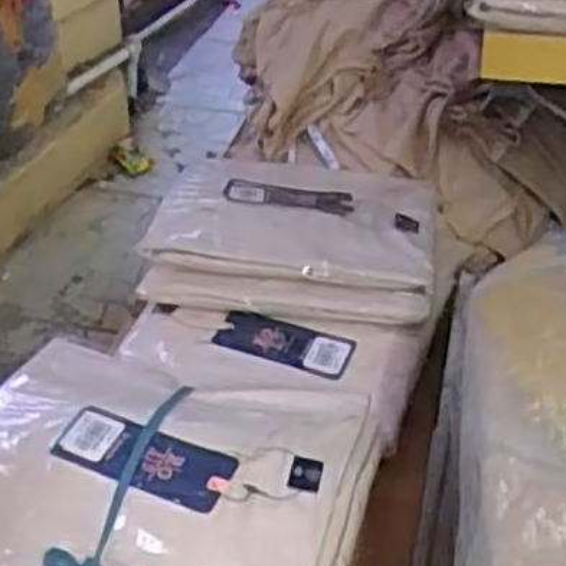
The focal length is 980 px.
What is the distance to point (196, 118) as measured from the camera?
7.292 ft

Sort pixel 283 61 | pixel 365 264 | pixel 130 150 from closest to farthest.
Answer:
pixel 365 264, pixel 283 61, pixel 130 150

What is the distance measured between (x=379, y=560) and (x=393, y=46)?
0.56m

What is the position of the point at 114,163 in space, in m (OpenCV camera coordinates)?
(-0.348, -0.247, 2.014)

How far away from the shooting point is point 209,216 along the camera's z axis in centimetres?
89.6

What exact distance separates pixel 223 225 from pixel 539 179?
350 mm

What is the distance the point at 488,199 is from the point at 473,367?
466 millimetres

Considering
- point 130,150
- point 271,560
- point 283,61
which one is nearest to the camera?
point 271,560

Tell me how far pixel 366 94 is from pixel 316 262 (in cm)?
26.5

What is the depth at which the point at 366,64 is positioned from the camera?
39.93 inches

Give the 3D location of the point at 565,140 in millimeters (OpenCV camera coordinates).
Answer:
(293, -148, 1007)

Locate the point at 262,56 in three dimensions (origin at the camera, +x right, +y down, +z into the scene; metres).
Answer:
(-0.024, -0.267, 1.145)

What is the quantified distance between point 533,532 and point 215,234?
0.48 meters

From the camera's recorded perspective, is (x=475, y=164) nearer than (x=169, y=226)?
No

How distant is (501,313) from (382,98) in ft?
1.58

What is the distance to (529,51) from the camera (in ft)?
2.26

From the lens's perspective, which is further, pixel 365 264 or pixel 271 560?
pixel 365 264

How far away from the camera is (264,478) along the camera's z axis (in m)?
0.63

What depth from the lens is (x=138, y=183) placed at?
201.5 centimetres

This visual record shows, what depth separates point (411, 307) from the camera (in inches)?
32.41

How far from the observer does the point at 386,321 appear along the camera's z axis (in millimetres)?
822

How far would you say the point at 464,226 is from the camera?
0.99 meters

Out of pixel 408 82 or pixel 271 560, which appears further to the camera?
pixel 408 82
